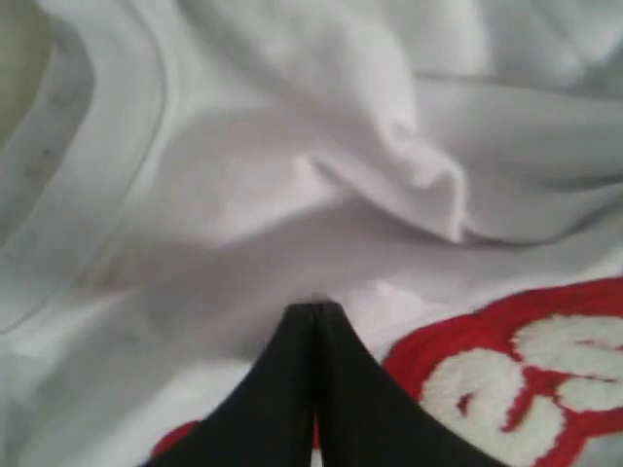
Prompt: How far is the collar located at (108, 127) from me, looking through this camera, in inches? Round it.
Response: 4 inches

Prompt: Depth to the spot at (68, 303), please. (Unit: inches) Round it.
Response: 5 inches

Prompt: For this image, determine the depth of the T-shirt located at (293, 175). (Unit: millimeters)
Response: 119 millimeters

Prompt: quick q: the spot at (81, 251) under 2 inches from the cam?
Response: no

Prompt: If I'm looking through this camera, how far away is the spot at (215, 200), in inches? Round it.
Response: 5 inches

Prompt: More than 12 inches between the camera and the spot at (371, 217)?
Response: no

